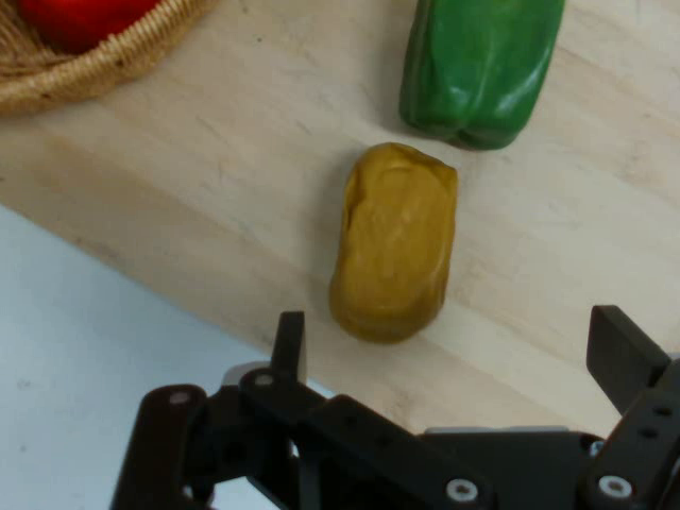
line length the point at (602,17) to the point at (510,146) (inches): 3.4
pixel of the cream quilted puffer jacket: no cream quilted puffer jacket visible
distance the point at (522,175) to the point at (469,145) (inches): 1.3
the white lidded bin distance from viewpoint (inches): not in the image
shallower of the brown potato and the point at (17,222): brown potato
